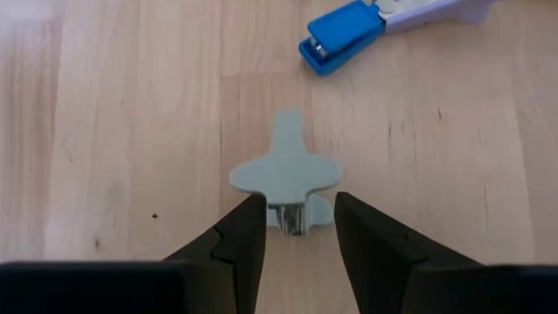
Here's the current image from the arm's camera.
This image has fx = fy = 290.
How far from the camera would you say the blue stapler @ [342, 36] is? Tell me briefly.
12.2 cm.
How far from the camera would you say the surface at [301, 52] is? Tell me briefly.
13.4 cm.
How far from the camera would you say the surface at [466, 47] is? Tell me briefly.
13.8 cm.
How far from the camera would you say the surface at [65, 84] is? Tell me briefly.
15.7 cm.
